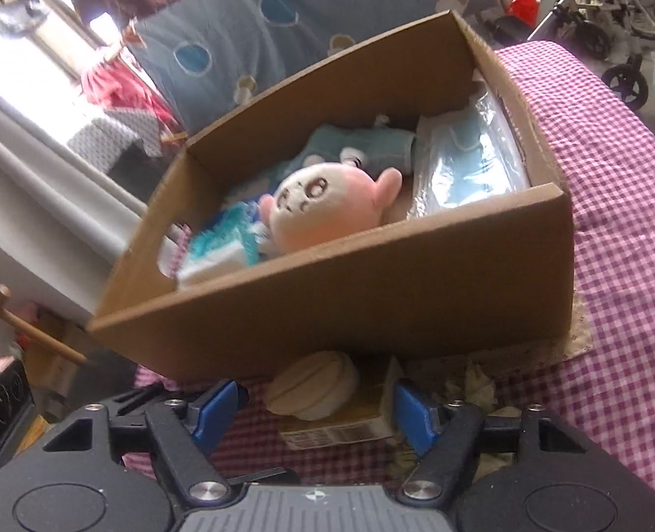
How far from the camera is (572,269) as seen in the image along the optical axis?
0.463 ft

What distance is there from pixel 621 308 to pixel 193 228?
42.7 centimetres

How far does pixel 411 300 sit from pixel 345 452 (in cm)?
11.9

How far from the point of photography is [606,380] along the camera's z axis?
15.7cm

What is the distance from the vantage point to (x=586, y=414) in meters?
0.154

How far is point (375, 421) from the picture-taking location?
17.9 cm

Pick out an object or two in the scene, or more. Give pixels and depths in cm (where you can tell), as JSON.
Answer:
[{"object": "small carton", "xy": [347, 424], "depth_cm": 18.2}, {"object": "teal soft toy", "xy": [358, 144], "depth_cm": 34.7}, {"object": "pink checked cloth", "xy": [637, 257]}, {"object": "blue circle-patterned sheet", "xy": [269, 16], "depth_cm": 133.5}, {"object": "pink plush doll", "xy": [323, 208], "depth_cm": 26.3}, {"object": "tissue pack", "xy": [216, 253], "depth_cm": 35.2}]

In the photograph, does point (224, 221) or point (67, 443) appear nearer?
point (67, 443)

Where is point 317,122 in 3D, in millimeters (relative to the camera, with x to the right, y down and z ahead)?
(-10, -157, 378)

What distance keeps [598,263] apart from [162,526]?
0.264 meters

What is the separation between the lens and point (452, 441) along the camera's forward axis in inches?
3.05

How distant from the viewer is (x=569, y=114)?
0.278 metres

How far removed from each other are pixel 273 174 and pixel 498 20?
0.840 meters

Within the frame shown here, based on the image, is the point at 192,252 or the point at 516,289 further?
the point at 192,252

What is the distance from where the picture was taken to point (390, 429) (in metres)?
0.182

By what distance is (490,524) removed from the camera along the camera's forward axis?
0.046 metres

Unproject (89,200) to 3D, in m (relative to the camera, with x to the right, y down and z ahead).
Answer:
(-0.780, -0.231, 1.013)

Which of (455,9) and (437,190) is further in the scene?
(455,9)
